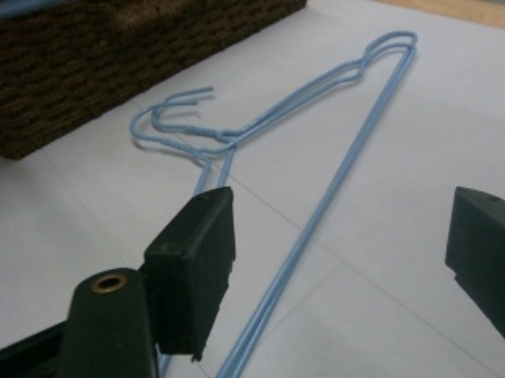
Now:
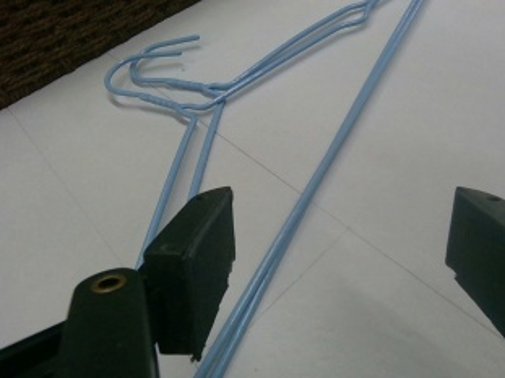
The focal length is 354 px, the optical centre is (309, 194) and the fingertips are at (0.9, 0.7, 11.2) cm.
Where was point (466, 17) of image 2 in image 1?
[449, 74]
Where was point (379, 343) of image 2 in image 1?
[368, 360]
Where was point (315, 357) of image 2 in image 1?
[313, 373]
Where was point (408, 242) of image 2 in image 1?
[396, 273]
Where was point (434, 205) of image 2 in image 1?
[422, 239]
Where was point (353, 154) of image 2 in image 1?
[348, 195]
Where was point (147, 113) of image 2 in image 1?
[167, 156]
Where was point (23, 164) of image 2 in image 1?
[55, 200]
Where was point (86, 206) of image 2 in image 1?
[113, 239]
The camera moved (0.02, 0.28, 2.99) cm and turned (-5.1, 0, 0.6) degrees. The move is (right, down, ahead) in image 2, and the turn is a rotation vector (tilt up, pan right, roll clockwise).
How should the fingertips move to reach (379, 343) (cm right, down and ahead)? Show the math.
Same point in image 1: (368, 360)
Lens distortion: small
With the camera's turn undone = (368, 360) rotated by (5.1, 0, -0.6) degrees = (367, 322)
Disparity in y = 322 − 343 = -21 px
Pixels from centre = 322 − 194 = 128 px
Depth = (focal length × move down − pixels from centre × move ahead) / disparity = (354 × 0.28 − 128 × 2.99) / (-21) = (99.12 − 382.72) / (-21) = -283.6 / (-21) = 13.5 cm
Right of the camera = (x − centre x) × depth / focal length = (379 − 309) × 13.5 / 354 = 2.7 cm
Down from the camera = (y − centre y) × depth / focal length = (343 − 194) × 13.5 / 354 = 5.7 cm
Offset = (right, down, depth) − fingertips = (2.7, 5.7, 13.5) − (0.9, 0.7, 11.2) = (1.8, 5.0, 2.3) cm
Between the fingers? no
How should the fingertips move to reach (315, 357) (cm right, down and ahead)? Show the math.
Same point in image 1: (313, 373)
Lens distortion: small
With the camera's turn undone = (313, 373) rotated by (5.1, 0, -0.6) degrees = (314, 335)
Disparity in y = 335 − 357 = -22 px
Pixels from centre = 335 − 194 = 141 px
Depth = (focal length × move down − pixels from centre × move ahead) / disparity = (354 × 0.28 − 141 × 2.99) / (-22) = (99.12 − 421.59) / (-22) = -322.47 / (-22) = 14.7 cm
Right of the camera = (x − centre x) × depth / focal length = (315 − 309) × 14.7 / 354 = 0.2 cm
Down from the camera = (y − centre y) × depth / focal length = (357 − 194) × 14.7 / 354 = 6.8 cm
Offset = (right, down, depth) − fingertips = (0.2, 6.8, 14.7) − (0.9, 0.7, 11.2) = (-0.7, 6.1, 3.5) cm
Between the fingers? no
